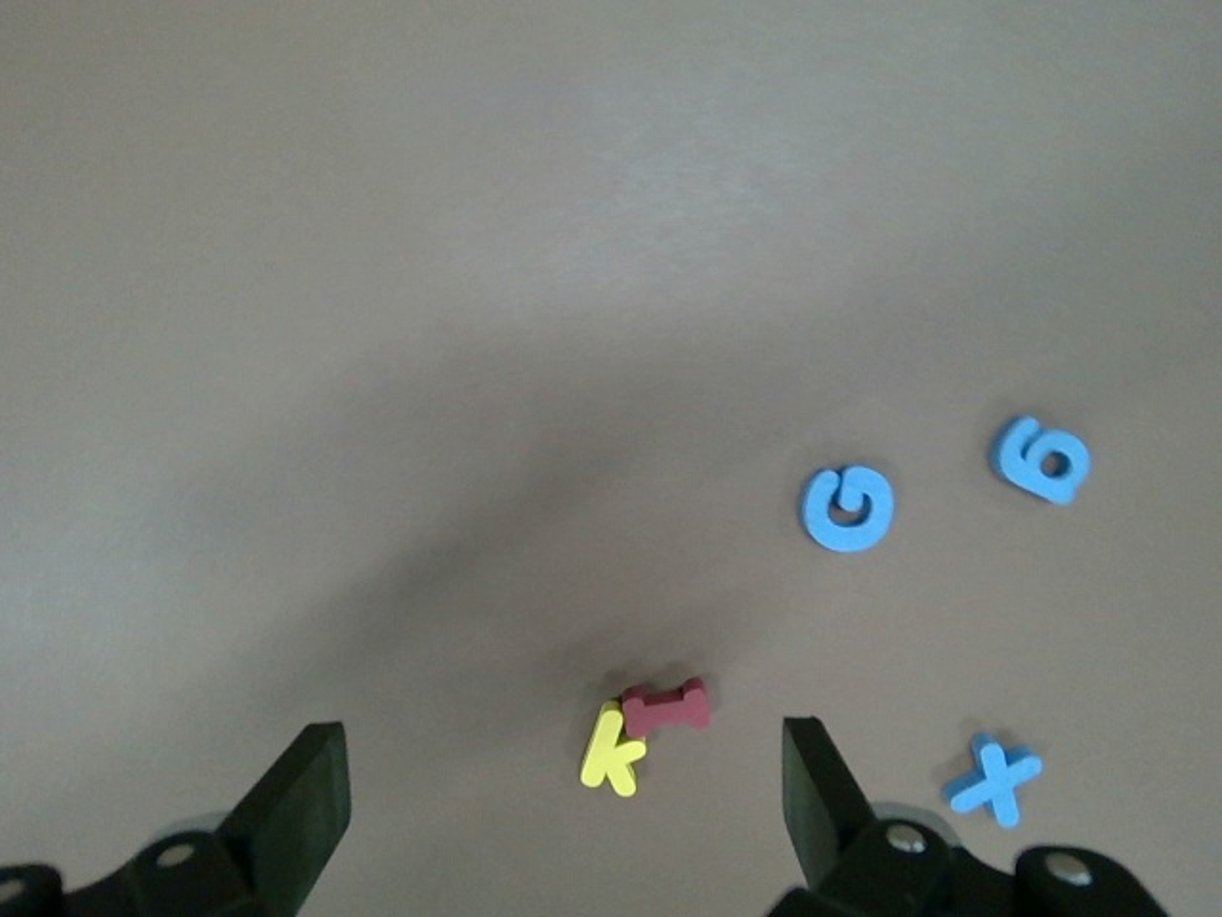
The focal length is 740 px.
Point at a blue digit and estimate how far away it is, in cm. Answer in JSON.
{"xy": [854, 488], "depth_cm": 25.8}
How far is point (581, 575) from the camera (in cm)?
27.0
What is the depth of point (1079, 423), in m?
0.261
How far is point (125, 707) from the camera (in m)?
0.278
